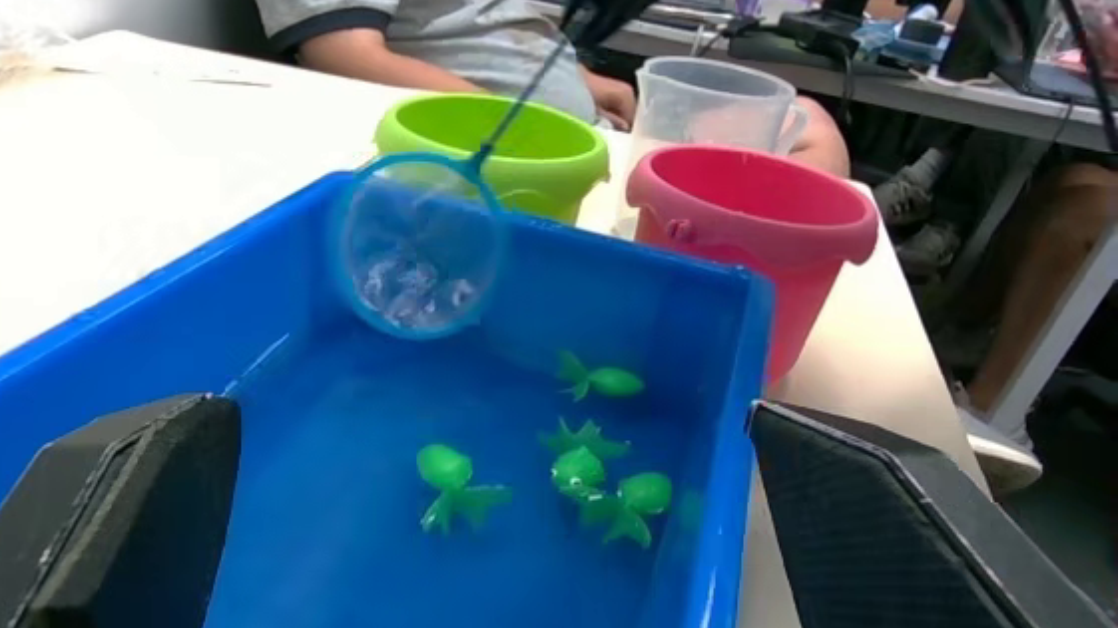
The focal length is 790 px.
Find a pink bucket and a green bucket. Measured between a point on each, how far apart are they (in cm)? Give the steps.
Pink bucket: pixel (748, 190), depth ≈ 42.0 cm
Green bucket: pixel (523, 176), depth ≈ 34.3 cm
Difference across the image ≈ 12.5 cm
Depth difference = 42.0 − 34.3 = 7.7 cm
Straight-line distance = √(difference across the image² + depth difference²) = √(12.5² + 7.7²) = 14.7 cm
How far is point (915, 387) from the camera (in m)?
0.416
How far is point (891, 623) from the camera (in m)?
0.069
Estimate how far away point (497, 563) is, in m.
0.251
